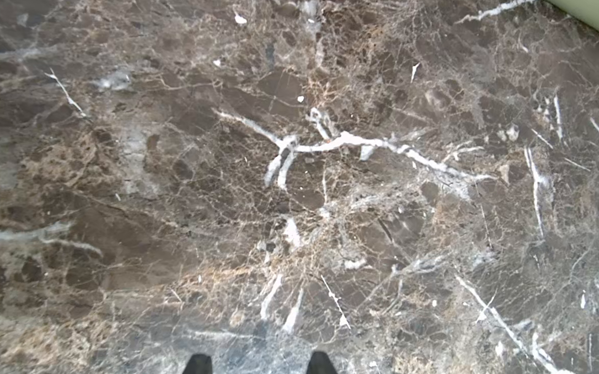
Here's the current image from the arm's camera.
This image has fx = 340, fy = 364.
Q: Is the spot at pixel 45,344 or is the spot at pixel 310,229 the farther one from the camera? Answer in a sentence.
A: The more distant is the spot at pixel 310,229.
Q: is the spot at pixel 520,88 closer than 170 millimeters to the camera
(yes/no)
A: No
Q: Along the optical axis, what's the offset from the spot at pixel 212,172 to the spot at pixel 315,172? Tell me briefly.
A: About 32 millimeters further away.
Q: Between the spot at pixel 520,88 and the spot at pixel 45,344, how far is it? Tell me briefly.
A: Around 383 millimeters.
